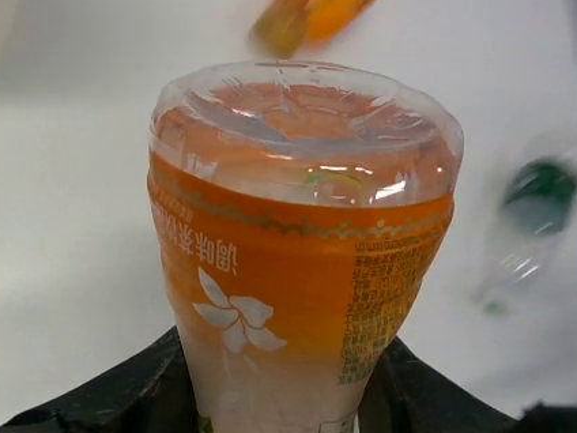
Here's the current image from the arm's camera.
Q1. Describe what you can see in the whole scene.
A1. A plastic bottle with an orange label, a white flower design and Chinese text is held upside down between dark gripper fingers. Behind it is a pale surface with a blurry clear and green bottle on the right and a blurry orange and olive-coloured object at the top.

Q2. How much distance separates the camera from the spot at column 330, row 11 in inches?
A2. 17.4

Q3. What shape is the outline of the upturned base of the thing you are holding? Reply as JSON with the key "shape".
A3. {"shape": "round"}

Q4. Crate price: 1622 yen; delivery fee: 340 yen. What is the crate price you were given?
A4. The crate price is 1622 yen.

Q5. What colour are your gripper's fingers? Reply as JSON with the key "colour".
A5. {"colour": "black"}

